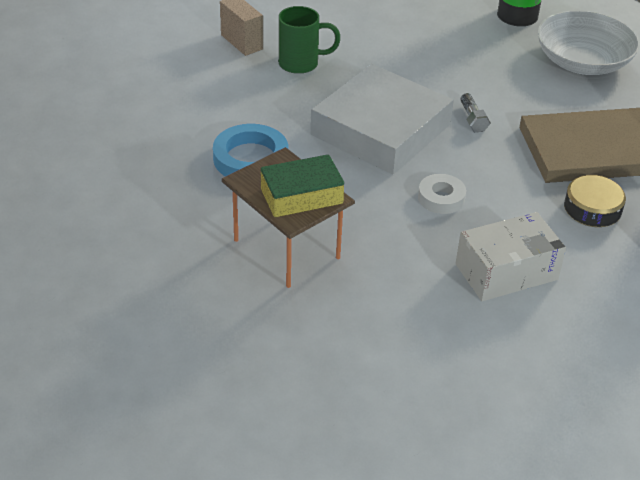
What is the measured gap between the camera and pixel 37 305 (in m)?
1.44

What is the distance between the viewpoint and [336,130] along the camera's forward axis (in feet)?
5.52

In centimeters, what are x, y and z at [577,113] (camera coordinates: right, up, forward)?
(41.4, 20.3, 174.7)

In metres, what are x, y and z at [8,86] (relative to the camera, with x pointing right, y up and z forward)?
(-0.515, 0.254, 1.798)

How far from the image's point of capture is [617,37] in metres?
1.92

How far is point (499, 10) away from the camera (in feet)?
6.53

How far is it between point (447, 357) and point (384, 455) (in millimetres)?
177

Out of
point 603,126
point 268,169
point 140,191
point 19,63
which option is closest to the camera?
point 268,169

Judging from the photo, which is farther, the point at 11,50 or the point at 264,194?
the point at 11,50

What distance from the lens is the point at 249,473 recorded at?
1.25 metres

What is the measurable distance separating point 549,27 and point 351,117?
471 millimetres

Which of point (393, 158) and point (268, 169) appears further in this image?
point (393, 158)

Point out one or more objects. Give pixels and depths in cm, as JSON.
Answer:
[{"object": "box", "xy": [241, 25], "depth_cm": 185.1}]

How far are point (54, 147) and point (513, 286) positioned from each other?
735mm

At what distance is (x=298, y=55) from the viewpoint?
5.987 ft

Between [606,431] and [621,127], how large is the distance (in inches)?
23.40

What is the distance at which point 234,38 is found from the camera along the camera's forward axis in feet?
6.20

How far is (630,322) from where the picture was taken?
144.7 centimetres
